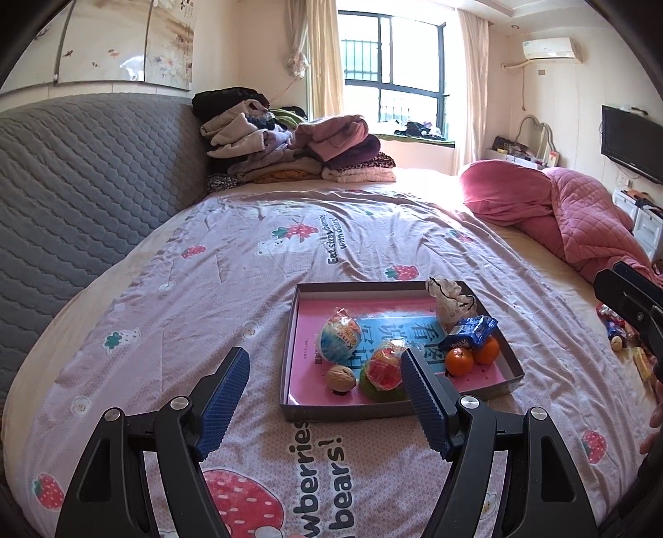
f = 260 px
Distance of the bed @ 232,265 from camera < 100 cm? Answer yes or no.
yes

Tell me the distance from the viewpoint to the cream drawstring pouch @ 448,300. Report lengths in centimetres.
The depth is 33.2 cm.

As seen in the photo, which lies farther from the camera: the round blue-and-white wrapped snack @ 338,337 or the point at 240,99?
The point at 240,99 is farther.

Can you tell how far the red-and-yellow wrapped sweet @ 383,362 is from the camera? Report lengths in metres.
About 0.247 m from the camera.

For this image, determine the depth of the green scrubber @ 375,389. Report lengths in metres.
Depth: 0.257 m.

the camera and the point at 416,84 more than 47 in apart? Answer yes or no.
yes

